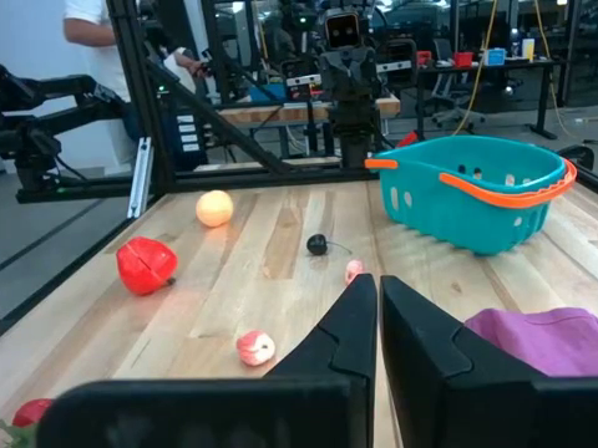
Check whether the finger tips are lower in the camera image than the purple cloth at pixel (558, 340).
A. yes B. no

B. no

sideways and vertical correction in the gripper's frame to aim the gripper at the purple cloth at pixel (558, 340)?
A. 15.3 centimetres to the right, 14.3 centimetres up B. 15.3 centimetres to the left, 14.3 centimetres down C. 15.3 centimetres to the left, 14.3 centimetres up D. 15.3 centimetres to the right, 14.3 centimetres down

D. 15.3 centimetres to the right, 14.3 centimetres down

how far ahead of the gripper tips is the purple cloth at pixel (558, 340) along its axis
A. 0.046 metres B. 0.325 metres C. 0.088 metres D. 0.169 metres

D. 0.169 metres

